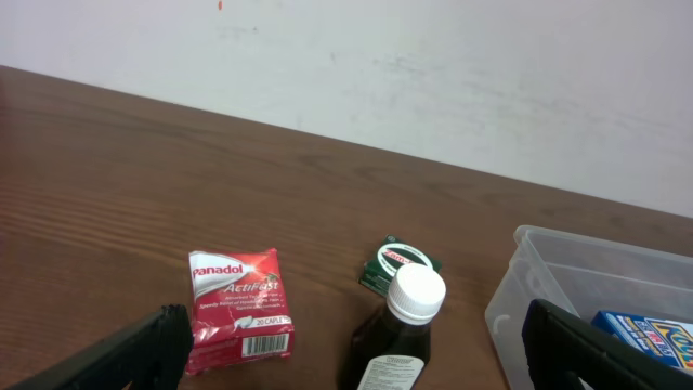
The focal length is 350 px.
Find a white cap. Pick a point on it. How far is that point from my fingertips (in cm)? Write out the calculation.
Where the fingertips would meet: at (346, 320), depth ≈ 9.5 cm
White cap: at (417, 286), depth ≈ 19.5 cm
Ahead = object depth − fingertip depth = 19.5 − 9.5 = 10.0 cm
Right of the fingertips ≈ 3.8 cm
Down from the fingertips ≈ 1.6 cm
Straight-line distance = √(ahead² + right² + down²) = √(10.0² + 3.8² + 1.6²) = 10.8 cm
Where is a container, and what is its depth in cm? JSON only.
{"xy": [590, 274], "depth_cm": 31.3}
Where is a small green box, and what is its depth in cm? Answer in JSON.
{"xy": [395, 254], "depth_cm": 34.8}
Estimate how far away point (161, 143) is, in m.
0.474
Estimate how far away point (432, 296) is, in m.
0.193
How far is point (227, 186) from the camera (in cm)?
42.4
